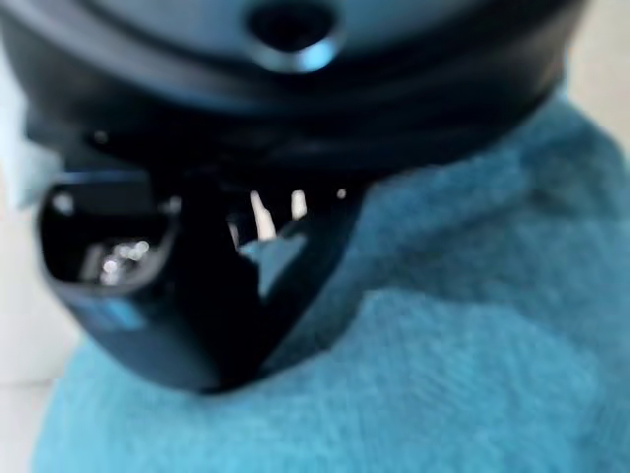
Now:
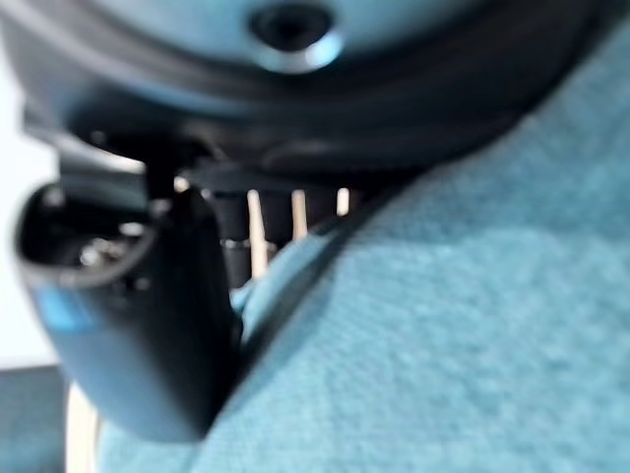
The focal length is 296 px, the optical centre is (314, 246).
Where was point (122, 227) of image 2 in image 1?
moved
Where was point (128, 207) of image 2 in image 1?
moved
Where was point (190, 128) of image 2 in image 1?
on the gripper
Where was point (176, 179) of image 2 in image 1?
moved
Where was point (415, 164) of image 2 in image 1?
on the gripper
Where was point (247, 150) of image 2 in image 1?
on the gripper
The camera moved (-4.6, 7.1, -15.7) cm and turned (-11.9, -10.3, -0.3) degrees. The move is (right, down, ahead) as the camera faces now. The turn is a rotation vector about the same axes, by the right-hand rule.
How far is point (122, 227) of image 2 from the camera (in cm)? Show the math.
Same point in image 1: it moved, so can't triangulate
Depth: about 6.2 cm
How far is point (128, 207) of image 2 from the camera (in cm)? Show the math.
Same point in image 1: it moved, so can't triangulate
Depth: about 6.1 cm
